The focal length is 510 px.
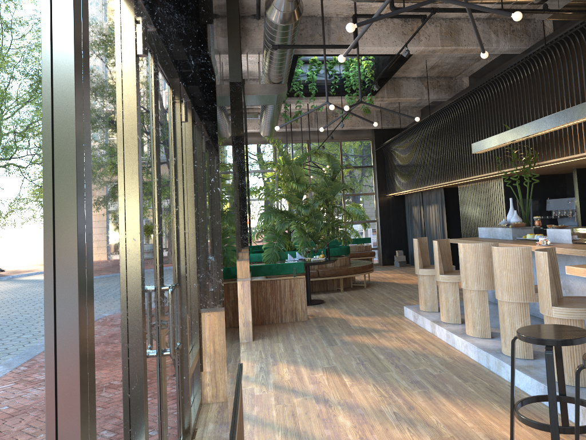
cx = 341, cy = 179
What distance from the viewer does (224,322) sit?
59.1 inches

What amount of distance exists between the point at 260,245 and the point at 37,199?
1301 cm

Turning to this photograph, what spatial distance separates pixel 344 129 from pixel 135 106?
13.1 m

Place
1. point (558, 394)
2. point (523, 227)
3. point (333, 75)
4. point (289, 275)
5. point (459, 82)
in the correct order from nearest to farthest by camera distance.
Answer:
point (558, 394)
point (523, 227)
point (289, 275)
point (333, 75)
point (459, 82)

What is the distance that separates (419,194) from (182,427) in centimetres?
1222

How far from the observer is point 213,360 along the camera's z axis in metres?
1.49

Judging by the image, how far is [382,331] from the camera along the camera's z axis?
6428 mm

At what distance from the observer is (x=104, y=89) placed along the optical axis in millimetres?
1501

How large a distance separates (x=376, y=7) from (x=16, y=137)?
22.0 ft

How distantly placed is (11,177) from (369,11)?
22.5 ft

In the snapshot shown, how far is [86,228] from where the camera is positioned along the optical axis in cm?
146

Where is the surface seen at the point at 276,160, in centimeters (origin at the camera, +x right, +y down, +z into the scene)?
(-188, -55, 1471)

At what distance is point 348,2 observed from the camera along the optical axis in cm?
708

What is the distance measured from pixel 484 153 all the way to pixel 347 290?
12.6ft

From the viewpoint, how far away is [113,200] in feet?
4.85

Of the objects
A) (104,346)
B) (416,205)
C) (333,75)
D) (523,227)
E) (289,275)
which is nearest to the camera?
(104,346)

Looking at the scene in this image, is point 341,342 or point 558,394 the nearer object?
point 558,394

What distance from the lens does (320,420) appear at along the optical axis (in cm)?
370

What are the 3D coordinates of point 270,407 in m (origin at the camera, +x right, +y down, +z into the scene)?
(-0.56, 1.80, 4.03)

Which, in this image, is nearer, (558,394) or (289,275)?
(558,394)

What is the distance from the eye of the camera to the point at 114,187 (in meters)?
1.48

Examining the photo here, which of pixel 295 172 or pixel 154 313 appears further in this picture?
pixel 295 172

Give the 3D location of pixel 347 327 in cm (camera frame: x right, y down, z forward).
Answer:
(9, 197, 678)
